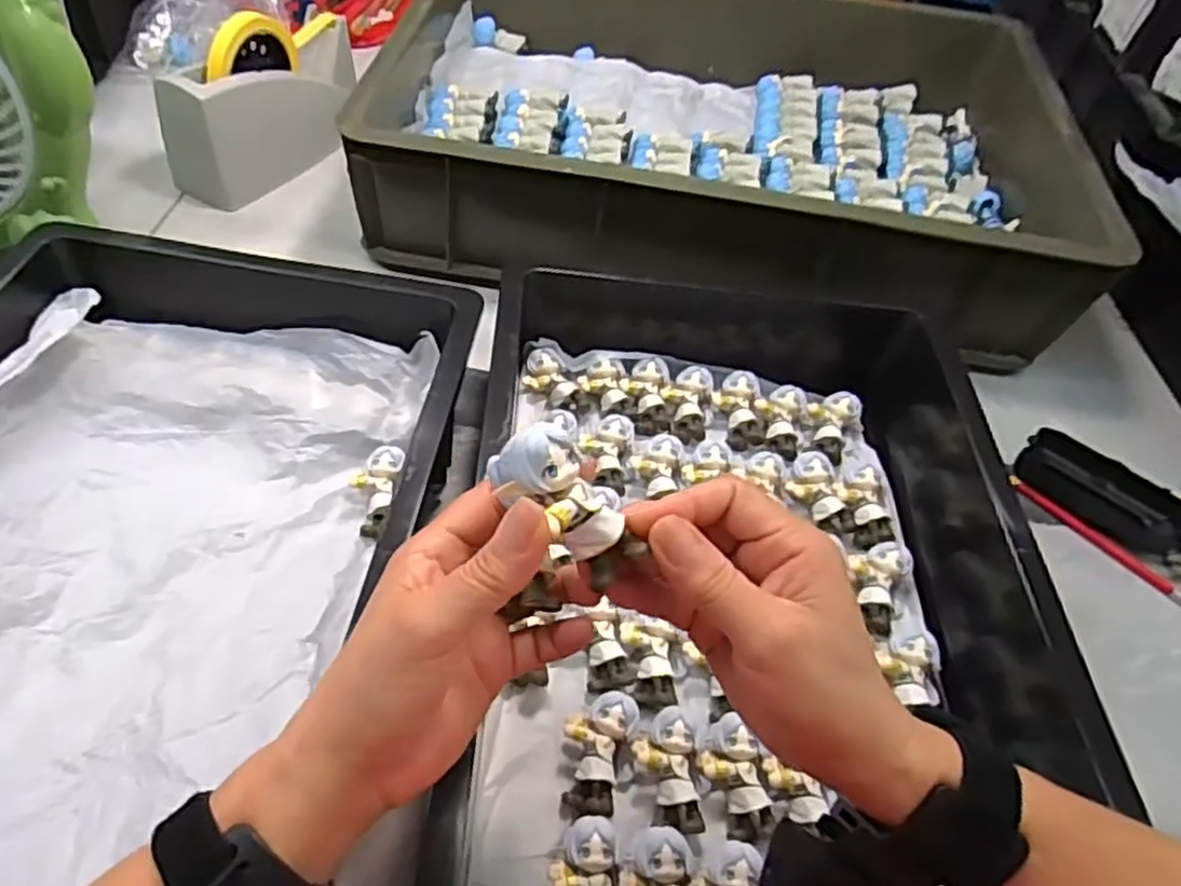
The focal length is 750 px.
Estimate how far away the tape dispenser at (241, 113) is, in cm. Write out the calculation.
Opposite edges: (152, 82), (355, 82)
Real size: about 18.5 cm
Size in the image = 355 - 152 = 203 px
Depth = focal length * real size / size in the image = 750 * 18.5 / 203 = 68.3 cm
